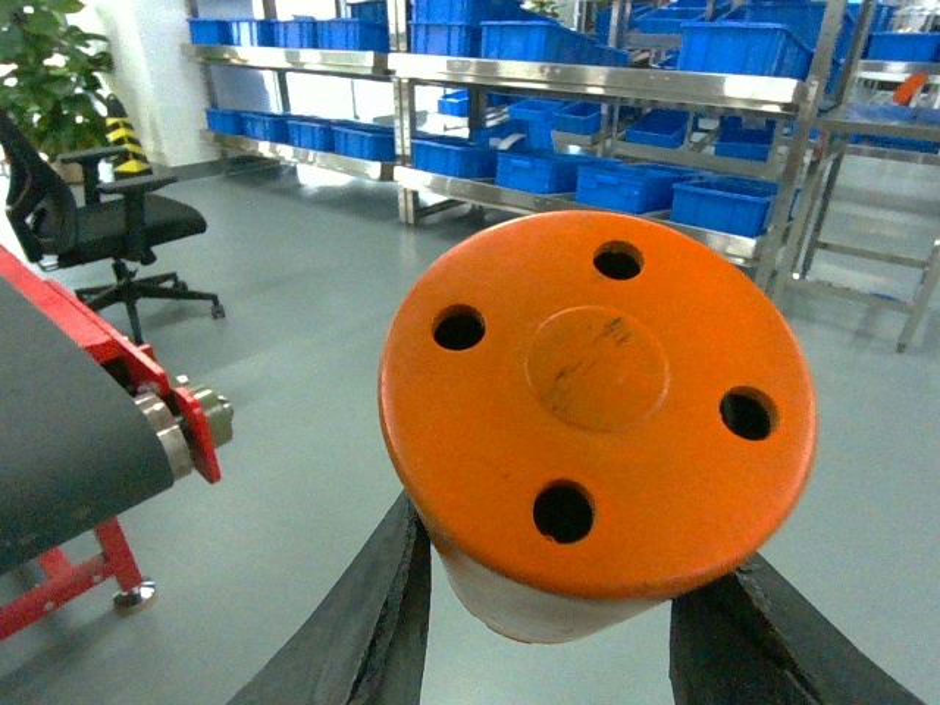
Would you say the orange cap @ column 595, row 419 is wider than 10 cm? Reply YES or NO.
NO.
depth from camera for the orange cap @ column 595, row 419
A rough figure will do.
6 cm.
